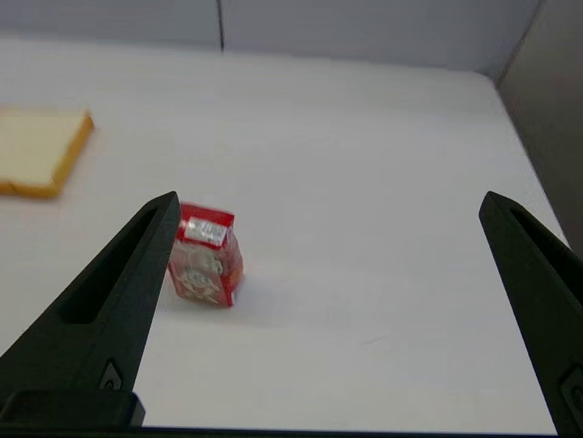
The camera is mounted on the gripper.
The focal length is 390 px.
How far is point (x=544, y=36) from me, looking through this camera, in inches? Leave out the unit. 20.8
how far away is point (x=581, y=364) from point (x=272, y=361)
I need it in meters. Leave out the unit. 0.228
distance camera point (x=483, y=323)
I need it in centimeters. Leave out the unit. 31.2
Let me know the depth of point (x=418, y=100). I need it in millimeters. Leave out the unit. 517
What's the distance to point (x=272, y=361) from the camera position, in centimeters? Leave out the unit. 28.2
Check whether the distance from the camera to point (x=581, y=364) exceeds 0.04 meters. yes
